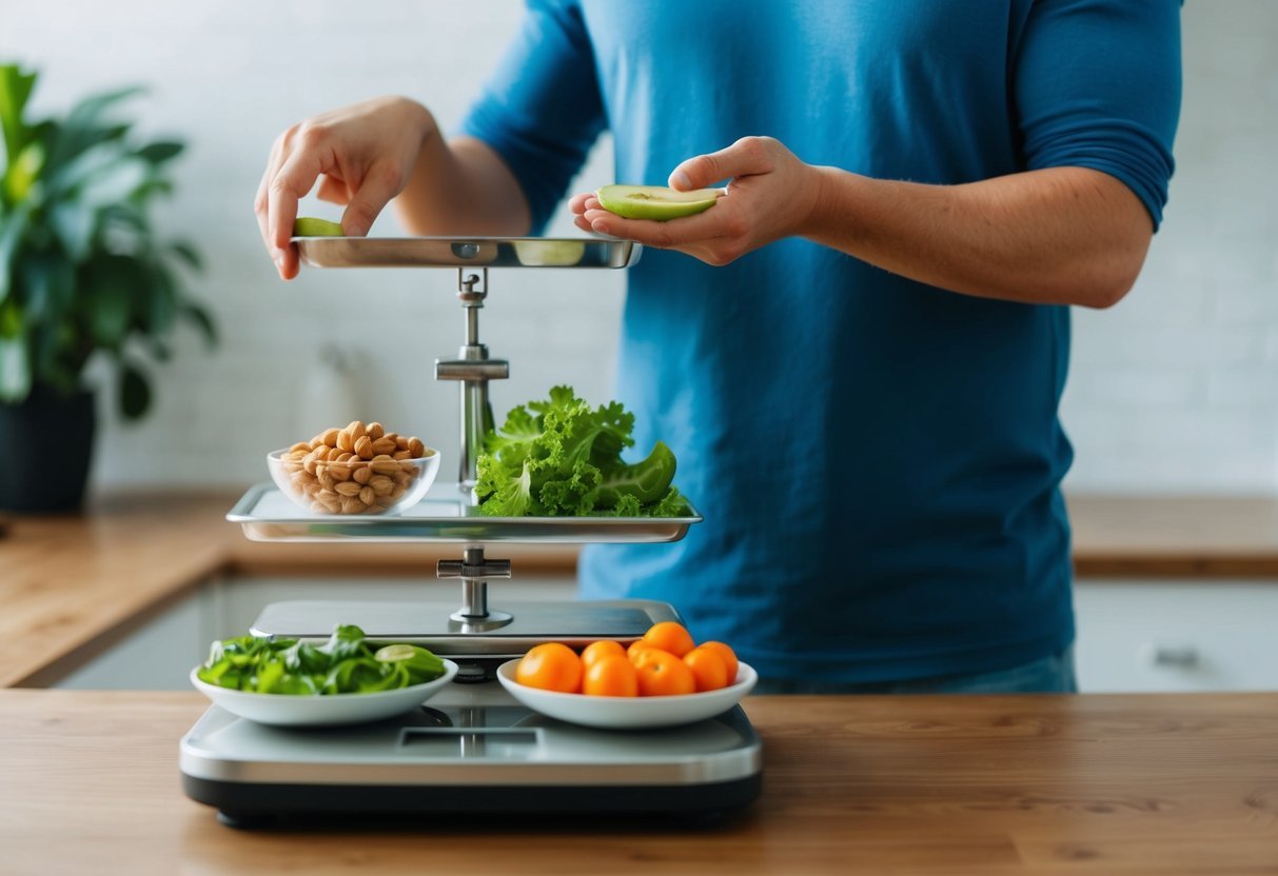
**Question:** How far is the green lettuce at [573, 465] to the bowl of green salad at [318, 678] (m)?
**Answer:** 0.23 m

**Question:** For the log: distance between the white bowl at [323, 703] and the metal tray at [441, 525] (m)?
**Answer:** 0.15 m

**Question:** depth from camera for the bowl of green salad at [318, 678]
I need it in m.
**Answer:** 1.41 m

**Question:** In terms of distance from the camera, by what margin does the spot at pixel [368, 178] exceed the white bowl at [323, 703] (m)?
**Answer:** 0.37 m

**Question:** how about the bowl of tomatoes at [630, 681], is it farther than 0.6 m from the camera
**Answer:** Yes

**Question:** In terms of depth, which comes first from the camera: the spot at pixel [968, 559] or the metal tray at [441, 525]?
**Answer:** The metal tray at [441, 525]

